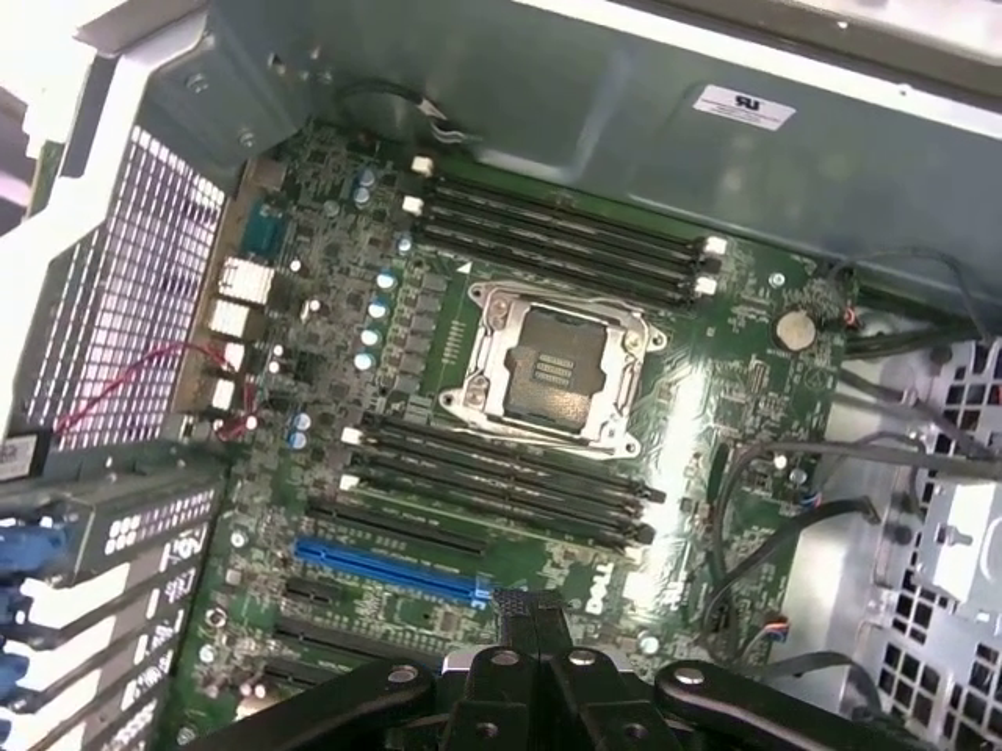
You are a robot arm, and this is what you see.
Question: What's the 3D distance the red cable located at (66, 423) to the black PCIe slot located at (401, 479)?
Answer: I get 14.5 centimeters.

